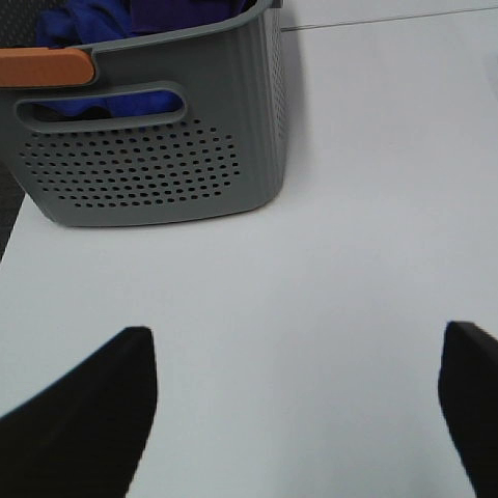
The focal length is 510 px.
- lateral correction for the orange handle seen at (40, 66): Left by 16.0 centimeters
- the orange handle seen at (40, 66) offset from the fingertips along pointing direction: 24.7 centimeters
